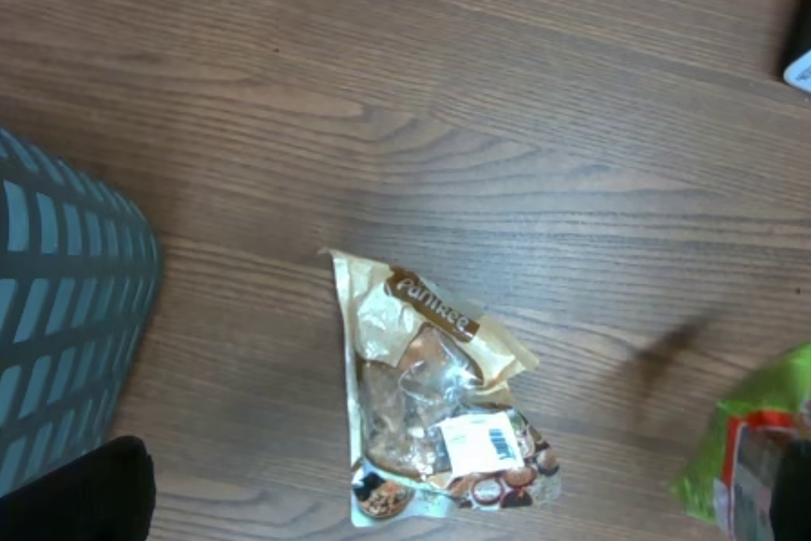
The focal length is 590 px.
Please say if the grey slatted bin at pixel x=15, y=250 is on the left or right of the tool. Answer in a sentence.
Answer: The grey slatted bin at pixel x=15, y=250 is positioned to the gripper's left.
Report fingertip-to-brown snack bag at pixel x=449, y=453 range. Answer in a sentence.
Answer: The gap between the jaw tips and the brown snack bag at pixel x=449, y=453 is about 12.2 in.
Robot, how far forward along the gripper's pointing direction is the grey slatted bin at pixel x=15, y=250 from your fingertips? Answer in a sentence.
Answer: In the gripper's forward direction, the gap from the tips to the grey slatted bin at pixel x=15, y=250 measures 4.7 in.
